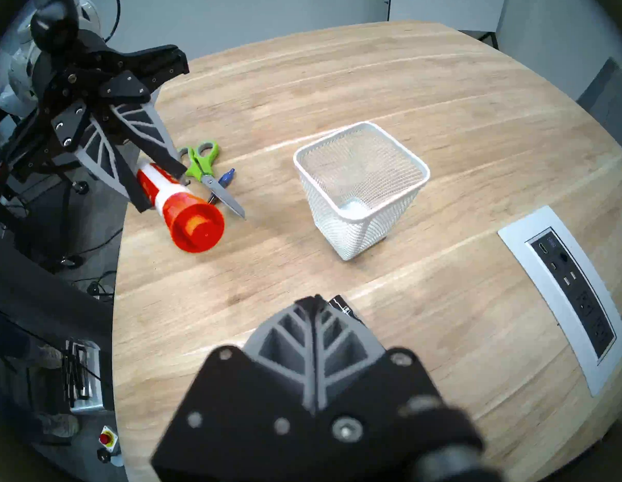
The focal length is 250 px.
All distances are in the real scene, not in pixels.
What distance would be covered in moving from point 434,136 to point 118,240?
1.49 metres

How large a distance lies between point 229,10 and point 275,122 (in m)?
1.65

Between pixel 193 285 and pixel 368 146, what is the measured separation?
25.4cm

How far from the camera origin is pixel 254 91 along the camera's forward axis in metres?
0.50

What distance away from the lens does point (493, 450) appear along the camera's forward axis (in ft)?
0.60

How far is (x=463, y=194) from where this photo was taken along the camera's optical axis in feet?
1.09

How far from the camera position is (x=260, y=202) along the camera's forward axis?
34.5 centimetres

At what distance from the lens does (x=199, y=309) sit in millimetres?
274

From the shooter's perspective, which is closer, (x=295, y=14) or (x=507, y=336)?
(x=507, y=336)

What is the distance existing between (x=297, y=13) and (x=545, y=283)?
2.09 metres

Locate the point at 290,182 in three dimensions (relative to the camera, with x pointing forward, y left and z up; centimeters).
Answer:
(36.0, 3.0, 8.6)

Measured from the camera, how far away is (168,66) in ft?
0.53

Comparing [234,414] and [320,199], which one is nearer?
[234,414]

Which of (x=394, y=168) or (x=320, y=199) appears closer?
(x=320, y=199)

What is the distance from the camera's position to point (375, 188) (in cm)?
28.8

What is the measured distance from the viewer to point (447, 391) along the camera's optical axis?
21.8 centimetres

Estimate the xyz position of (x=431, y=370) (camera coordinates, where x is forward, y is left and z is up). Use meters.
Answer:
(0.229, -0.118, -0.126)
